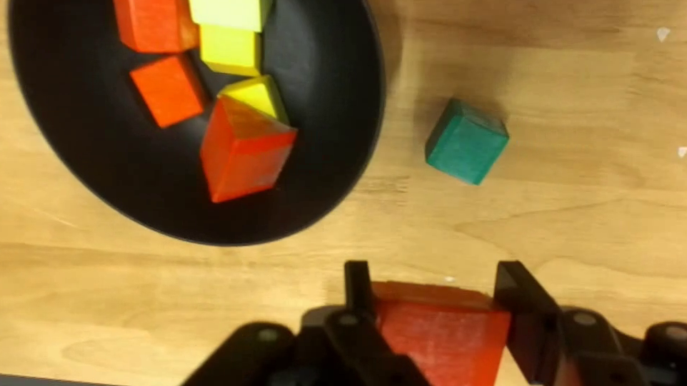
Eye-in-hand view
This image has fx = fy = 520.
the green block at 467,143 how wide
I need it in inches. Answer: 1.5 inches
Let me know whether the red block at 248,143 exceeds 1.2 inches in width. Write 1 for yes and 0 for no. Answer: 1
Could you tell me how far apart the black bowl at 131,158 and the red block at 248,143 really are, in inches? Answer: 3.3 inches
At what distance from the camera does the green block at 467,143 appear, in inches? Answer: 11.1 inches
